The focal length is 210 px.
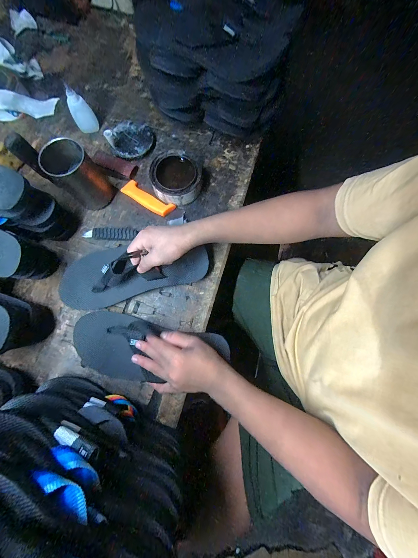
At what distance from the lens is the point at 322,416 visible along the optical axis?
33.2 cm

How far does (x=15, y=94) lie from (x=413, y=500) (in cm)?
91.1

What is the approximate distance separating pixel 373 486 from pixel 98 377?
43.2 cm

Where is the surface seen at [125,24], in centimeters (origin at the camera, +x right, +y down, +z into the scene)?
(-21.7, -66.2, 53.9)

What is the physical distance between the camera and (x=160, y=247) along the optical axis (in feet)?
1.121

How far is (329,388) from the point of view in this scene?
12.08 inches

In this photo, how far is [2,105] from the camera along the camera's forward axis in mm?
458

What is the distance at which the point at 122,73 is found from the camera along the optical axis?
526 mm

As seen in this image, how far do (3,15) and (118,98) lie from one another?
0.422 meters

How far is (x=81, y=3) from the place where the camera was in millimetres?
544

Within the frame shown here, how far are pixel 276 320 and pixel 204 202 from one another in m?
0.305

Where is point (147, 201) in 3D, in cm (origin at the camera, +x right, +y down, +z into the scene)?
(-13.4, -16.8, 44.7)

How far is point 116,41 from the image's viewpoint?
0.539m

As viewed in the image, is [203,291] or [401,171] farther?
[203,291]

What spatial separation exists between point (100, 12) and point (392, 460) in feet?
3.660

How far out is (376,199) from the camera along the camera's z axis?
26.0 centimetres

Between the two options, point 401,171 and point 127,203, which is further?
point 127,203

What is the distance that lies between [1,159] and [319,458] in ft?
2.554

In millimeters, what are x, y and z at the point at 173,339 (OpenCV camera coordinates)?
(-60, 105, 356)

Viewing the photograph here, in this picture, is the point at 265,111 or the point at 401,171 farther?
the point at 265,111

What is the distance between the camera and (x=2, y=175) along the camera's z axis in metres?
0.322

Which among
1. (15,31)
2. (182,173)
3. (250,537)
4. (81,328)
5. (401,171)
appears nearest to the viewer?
(401,171)

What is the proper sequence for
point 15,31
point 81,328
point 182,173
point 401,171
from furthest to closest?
1. point 15,31
2. point 182,173
3. point 81,328
4. point 401,171
